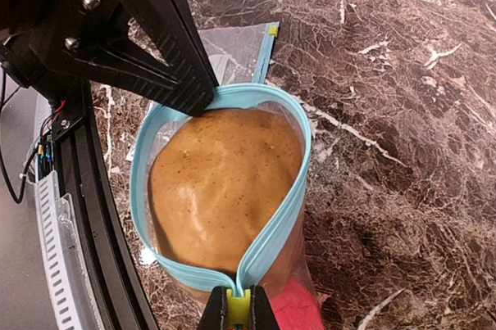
Follow the gripper's pointing line: does it get within 1 in of the teal strip at 266,51?
=> no
wrist cam says up or down from the gripper's centerline for the bag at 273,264?
=> up
By how much, and which way, is the bag off to the side of the gripper? Measure in inches.
=> right by 0.5 in
